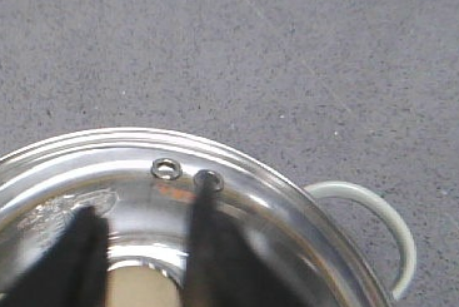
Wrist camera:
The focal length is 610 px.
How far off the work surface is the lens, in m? 0.409 m
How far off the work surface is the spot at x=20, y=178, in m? 0.139 m
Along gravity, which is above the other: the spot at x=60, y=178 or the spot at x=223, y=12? The spot at x=60, y=178
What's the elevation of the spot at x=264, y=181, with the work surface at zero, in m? 0.138 m
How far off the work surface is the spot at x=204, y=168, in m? 0.134 m
